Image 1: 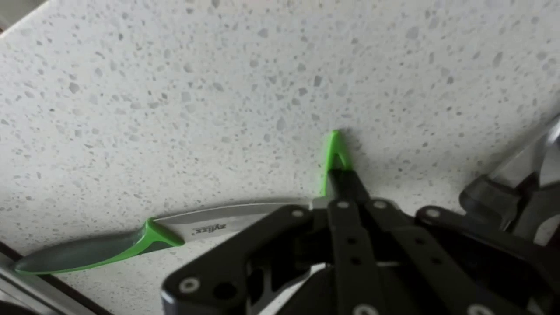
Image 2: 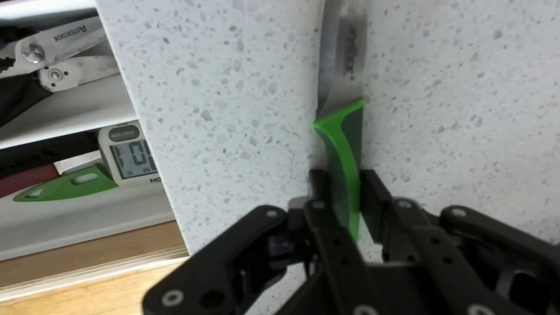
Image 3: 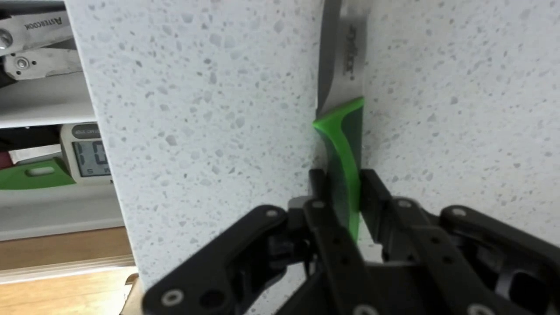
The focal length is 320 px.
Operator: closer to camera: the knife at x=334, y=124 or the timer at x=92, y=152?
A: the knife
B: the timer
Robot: A
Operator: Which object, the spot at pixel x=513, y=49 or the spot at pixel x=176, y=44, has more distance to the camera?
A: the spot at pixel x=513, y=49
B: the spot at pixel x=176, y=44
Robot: A
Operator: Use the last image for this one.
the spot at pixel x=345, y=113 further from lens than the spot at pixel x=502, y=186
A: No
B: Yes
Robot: A
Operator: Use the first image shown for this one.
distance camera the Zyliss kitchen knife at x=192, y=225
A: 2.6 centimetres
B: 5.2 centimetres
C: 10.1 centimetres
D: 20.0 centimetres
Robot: D
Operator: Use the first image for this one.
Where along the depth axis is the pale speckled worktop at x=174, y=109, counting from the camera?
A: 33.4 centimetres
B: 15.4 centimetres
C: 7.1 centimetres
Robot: B
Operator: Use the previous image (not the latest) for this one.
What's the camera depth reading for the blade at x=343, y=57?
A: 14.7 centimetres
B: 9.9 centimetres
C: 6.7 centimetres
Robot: A
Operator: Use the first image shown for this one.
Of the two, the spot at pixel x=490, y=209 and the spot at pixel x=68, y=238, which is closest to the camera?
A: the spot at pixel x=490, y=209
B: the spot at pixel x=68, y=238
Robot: A
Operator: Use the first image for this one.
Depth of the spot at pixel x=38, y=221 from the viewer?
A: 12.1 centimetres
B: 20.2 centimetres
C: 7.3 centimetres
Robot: B
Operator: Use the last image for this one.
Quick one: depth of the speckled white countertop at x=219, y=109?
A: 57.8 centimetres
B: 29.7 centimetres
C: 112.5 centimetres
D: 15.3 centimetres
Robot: D
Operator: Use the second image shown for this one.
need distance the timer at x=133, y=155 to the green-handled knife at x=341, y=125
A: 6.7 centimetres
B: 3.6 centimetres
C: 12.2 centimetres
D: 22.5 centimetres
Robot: D
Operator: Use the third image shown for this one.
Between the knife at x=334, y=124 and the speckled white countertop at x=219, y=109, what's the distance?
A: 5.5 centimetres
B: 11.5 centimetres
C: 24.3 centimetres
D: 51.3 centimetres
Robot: A
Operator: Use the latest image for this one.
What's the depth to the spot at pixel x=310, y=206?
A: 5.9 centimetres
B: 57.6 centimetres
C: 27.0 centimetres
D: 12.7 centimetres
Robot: D
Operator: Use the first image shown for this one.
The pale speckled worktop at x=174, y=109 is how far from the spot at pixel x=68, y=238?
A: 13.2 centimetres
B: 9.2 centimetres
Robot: A
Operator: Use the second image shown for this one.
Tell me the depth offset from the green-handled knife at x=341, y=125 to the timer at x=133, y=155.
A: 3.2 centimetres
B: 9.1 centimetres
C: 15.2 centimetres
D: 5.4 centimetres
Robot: C
